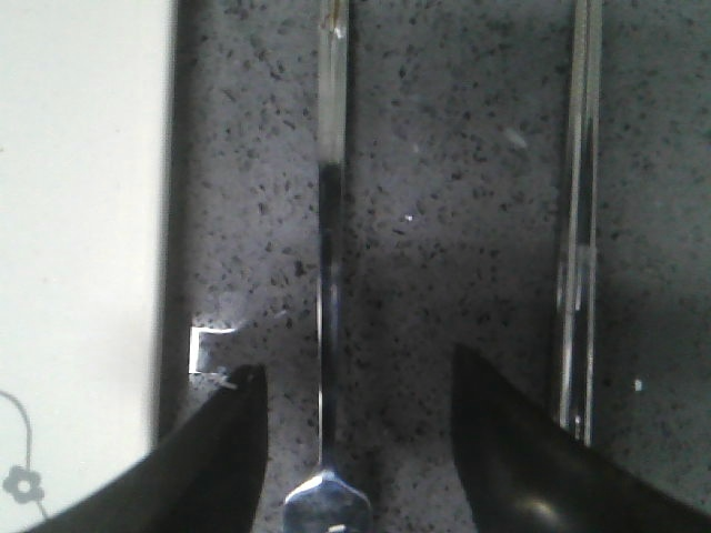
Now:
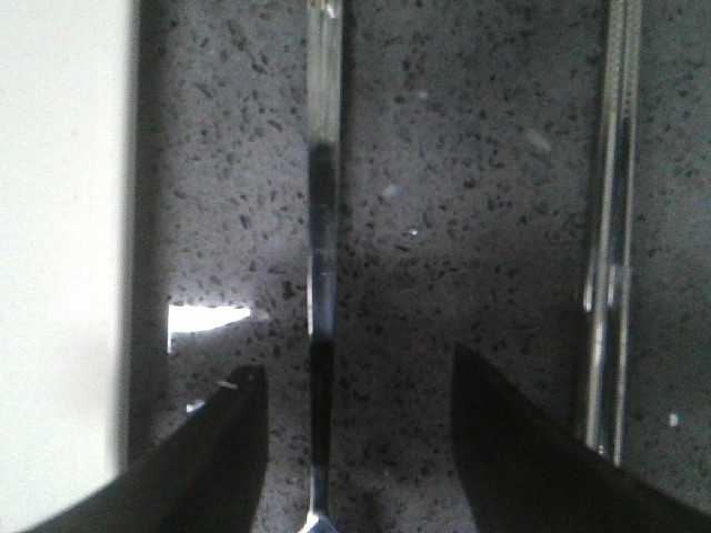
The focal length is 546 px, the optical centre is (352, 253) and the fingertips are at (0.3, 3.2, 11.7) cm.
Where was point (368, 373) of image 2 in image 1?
[369, 343]
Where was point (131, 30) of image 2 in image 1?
[169, 44]
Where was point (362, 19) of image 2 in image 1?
[364, 33]
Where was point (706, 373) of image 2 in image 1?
[667, 343]
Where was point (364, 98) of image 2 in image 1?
[366, 101]
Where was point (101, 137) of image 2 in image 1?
[142, 134]
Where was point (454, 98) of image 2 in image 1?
[443, 101]
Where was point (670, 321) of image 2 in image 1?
[633, 296]
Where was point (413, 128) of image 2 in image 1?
[408, 127]
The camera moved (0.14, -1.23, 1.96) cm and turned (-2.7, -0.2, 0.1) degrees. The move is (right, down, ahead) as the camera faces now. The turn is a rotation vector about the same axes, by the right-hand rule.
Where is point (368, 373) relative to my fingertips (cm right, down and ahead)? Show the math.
Same point in image 1: (369, 343)
Lens distortion: small
Without the rotation = (369, 343) rotated by (2.7, 0.2, -0.1) degrees = (371, 317)
Parallax in y = 317 - 373 = -56 px
Pixels from centre = 317 - 253 = 64 px
Depth = (focal length * move down - pixels from centre * move ahead) / parallax = (546 * (-1.23) - 64 * 1.96) / (-56) = (-671.58 - 125.44) / (-56) = -797.02 / (-56) = 14.2 cm
Right of the camera = (x - centre x) * depth / focal length = (368 - 352) * 14.2 / 546 = 0.4 cm
Down from the camera = (y - centre y) * depth / focal length = (373 - 253) * 14.2 / 546 = 3.1 cm
From the fingertips = (right, down, depth) - fingertips = (0.4, 3.1, 14.2) - (0.3, 3.2, 11.7) = (0.1, -0.1, 2.5) cm
Between the fingers? no
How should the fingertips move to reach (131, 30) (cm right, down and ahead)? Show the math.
Same point in image 1: (169, 44)
Lens distortion: small
Without the rotation = (169, 44) rotated by (2.7, 0.2, -0.1) degrees = (167, 15)
Parallax in x = 167 - 131 = 36 px
Pixels from centre = 167 - 352 = -185 px
Depth = (focal length * move right - pixels from centre * move ahead) / parallax = (546 * 0.14 - (-185) * 1.96) / 36 = (76.44 - (-362.6)) / 36 = 439.04 / 36 = 12.2 cm
Right of the camera = (x - centre x) * depth / focal length = (131 - 352) * 12.2 / 546 = -4.9 cm
Down from the camera = (y - centre y) * depth / focal length = (30 - 253) * 12.2 / 546 = -5.0 cm
From the fingertips = (right, down, depth) - fingertips = (-4.9, -5.0, 12.2) - (0.3, 3.2, 11.7) = (-5.2, -8.2, 0.5) cm
Between the fingers? no
